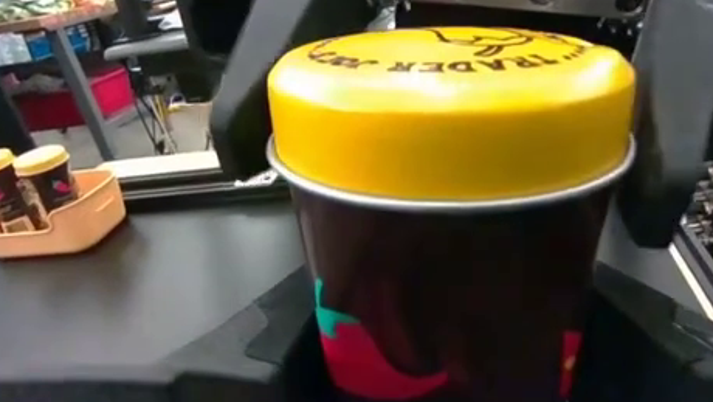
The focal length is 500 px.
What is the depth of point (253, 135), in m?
0.07
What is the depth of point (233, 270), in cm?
47.3
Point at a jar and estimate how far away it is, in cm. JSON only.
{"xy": [447, 224], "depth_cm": 5.6}
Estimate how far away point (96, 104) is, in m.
2.71
